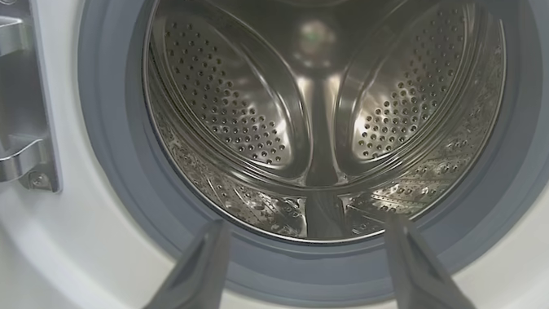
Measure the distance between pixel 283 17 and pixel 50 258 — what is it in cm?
41.6

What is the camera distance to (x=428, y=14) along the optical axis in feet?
1.787

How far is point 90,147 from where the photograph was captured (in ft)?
0.943

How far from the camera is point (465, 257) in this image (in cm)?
31.3

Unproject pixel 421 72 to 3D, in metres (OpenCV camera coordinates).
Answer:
(0.217, -0.120, 0.577)

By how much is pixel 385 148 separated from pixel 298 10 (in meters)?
0.250

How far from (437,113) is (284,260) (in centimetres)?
37.8

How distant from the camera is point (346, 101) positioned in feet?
2.013

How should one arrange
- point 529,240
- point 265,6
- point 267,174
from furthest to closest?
point 267,174 → point 265,6 → point 529,240

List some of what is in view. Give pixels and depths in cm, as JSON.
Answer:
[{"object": "steel drum", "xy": [318, 77], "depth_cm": 60.3}, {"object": "metal hinge", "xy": [10, 77], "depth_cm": 25.9}]

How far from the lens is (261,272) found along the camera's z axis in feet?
1.099

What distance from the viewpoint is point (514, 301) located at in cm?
32.5

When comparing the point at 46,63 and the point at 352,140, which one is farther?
the point at 352,140

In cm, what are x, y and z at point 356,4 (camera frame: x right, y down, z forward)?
(11.4, -20.3, 55.4)

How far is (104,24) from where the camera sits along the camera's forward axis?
0.824 feet

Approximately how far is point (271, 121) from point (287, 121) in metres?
0.024

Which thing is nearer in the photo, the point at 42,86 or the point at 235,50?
the point at 42,86

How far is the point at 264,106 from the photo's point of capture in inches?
24.83
